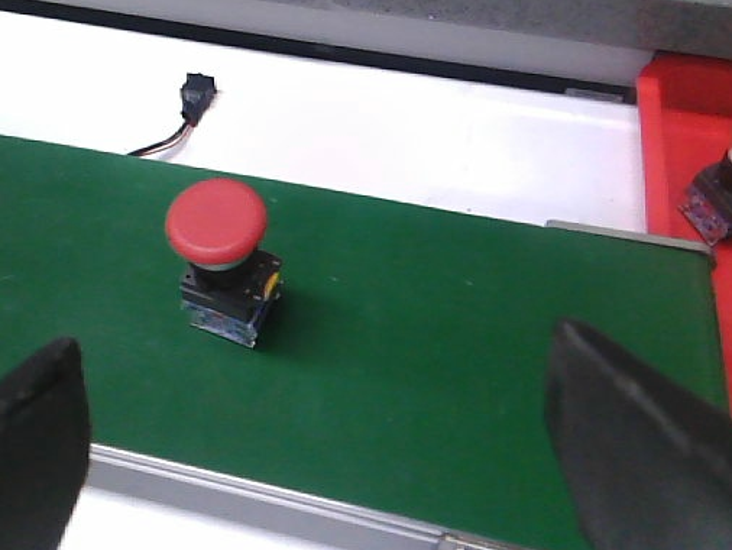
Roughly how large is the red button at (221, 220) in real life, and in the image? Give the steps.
Physical span: about 3.5 cm
Opposite edges: (168, 238), (263, 207)
Span in the image = sqrt((263 - 168)^2 + (238 - 207)^2) = 100 px
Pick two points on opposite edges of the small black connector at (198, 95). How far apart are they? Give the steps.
Physical span: about 3.5 cm
Opposite edges: (198, 74), (198, 122)
Span in the image = 122 - 74 = 48 px
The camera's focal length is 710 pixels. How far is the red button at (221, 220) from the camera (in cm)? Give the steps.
Distance = focal length * physical span / span in the image = 710 * 3.5 / 100 = 24.9 cm
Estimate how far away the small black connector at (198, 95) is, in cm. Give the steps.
Distance = focal length * physical span / span in the image = 710 * 3.5 / 48 = 51.8 cm
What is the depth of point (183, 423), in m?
0.293
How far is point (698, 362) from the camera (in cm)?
30.7
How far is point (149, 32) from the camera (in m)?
0.556
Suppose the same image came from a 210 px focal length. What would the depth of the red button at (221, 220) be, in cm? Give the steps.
Distance = focal length * physical span / span in the image = 210 * 3.5 / 100 = 7.3 cm
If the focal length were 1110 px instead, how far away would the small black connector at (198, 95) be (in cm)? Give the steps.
Distance = focal length * physical span / span in the image = 1110 * 3.5 / 48 = 80.9 cm
